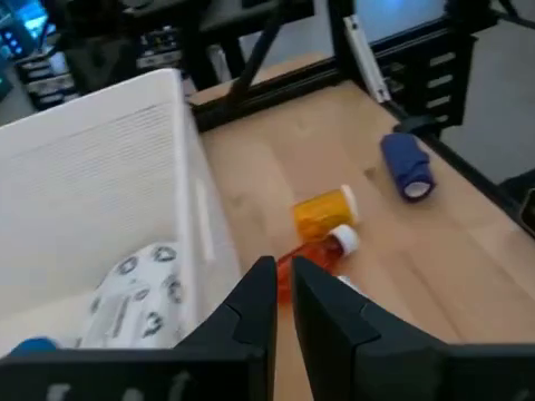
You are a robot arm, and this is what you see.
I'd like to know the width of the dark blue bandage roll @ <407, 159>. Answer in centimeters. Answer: ~4.3 cm
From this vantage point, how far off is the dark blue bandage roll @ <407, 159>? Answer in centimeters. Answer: ~40.1 cm
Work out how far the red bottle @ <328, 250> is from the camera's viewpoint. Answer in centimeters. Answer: ~36.5 cm
